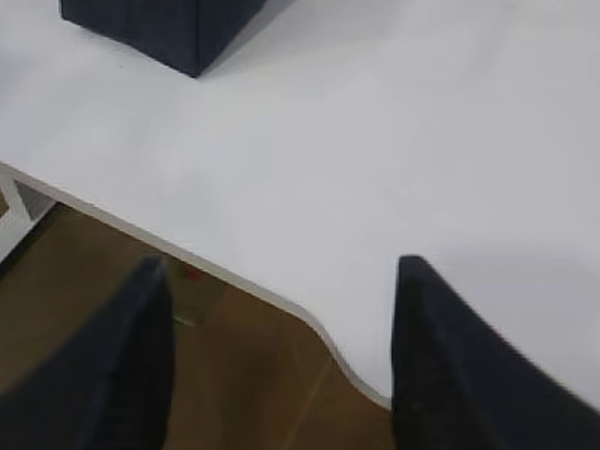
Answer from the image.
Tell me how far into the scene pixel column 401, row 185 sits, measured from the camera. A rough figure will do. 18 in
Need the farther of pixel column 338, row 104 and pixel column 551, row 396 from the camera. pixel column 338, row 104
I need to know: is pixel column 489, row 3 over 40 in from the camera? nope
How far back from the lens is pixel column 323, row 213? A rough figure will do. 18 in
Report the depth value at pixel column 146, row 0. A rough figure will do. 20 in
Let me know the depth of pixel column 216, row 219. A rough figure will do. 18 in
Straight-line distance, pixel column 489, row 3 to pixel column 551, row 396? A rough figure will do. 21 in
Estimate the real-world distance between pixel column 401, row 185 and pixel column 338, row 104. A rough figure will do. 3 in
